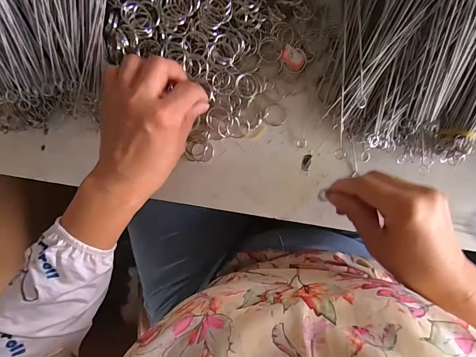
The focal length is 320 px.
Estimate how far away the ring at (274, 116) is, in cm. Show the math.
Endpoints: (263, 115), (286, 115)
Real size: about 2.5 cm
Apparent size = 286 - 263 = 23 px
Depth = focal length * real size / apparent size = 320 * 2.5 / 23 = 34.8 cm
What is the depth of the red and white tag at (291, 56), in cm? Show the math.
Endpoints: (280, 53), (305, 64)
Real size: about 2.7 cm
Apparent size = sqrt((305 - 280)^2 + (64 - 53)^2) = 27 px
Depth = focal length * real size / apparent size = 320 * 2.7 / 27 = 32.0 cm
